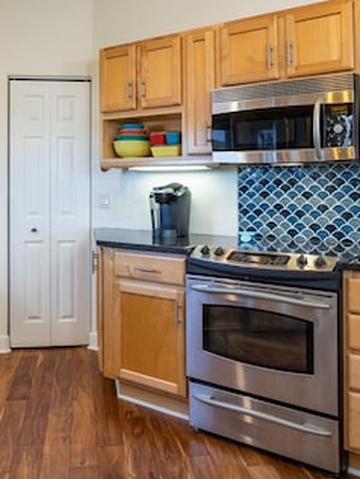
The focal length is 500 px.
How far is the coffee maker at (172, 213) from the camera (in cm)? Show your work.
Opposite edges: (170, 183), (170, 243)
Real size ≈ 38.3 cm
Size in the image = 243 - 183 = 60 px
Distance from the camera = focal length * real size / size in the image = 500 * 38.3 / 60 = 319.2 cm
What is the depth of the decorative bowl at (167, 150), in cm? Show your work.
Opposite edges: (150, 151), (181, 150)
Real size ≈ 19.4 cm
Size in the image = sqrt((181 - 150)^2 + (151 - 150)^2) = 31 px
Distance from the camera = focal length * real size / size in the image = 500 * 19.4 / 31 = 312.9 cm
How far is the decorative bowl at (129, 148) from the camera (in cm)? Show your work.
Opposite edges: (113, 149), (150, 149)
Real size ≈ 24.7 cm
Size in the image = 150 - 113 = 37 px
Distance from the camera = focal length * real size / size in the image = 500 * 24.7 / 37 = 333.8 cm
